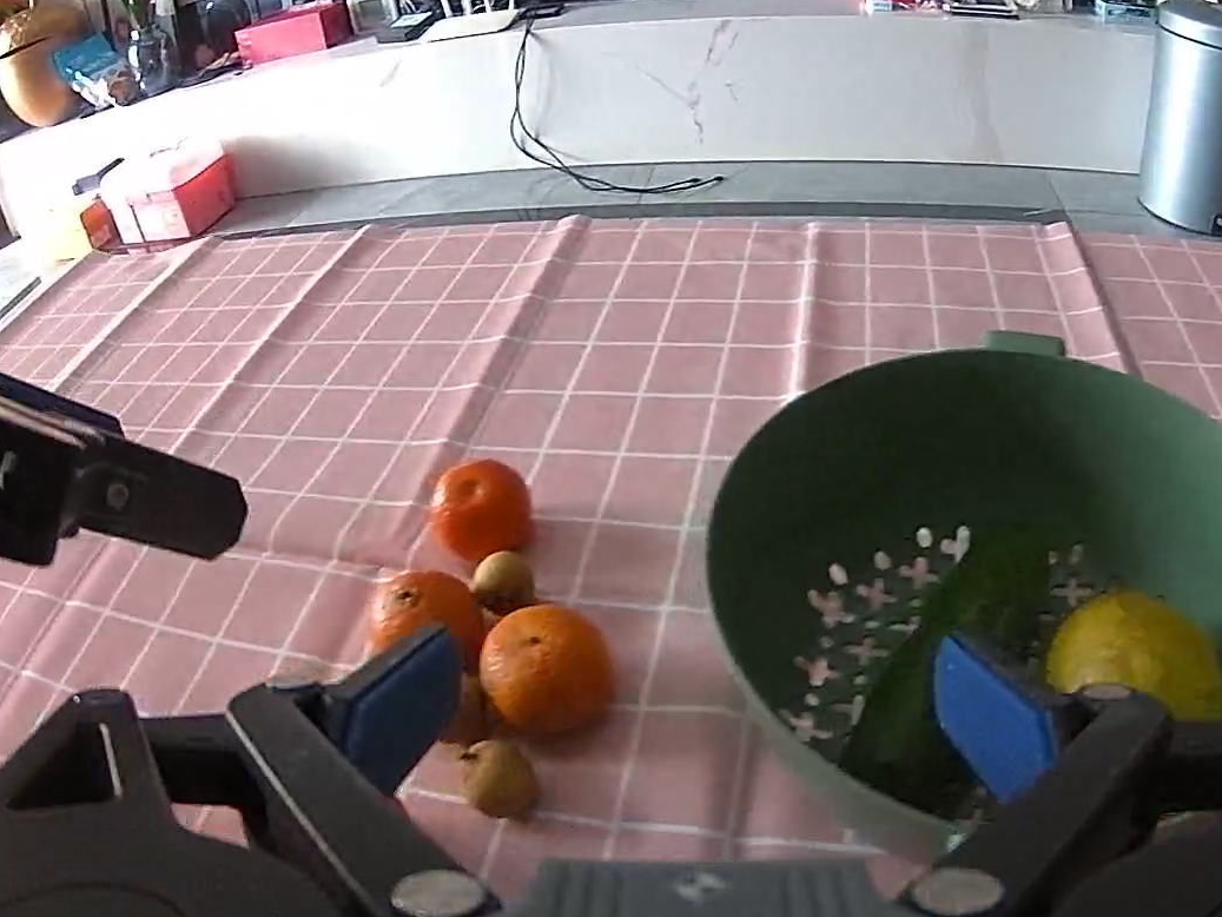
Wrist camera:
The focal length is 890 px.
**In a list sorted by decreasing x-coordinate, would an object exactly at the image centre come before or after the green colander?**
After

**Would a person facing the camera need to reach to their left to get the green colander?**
Yes

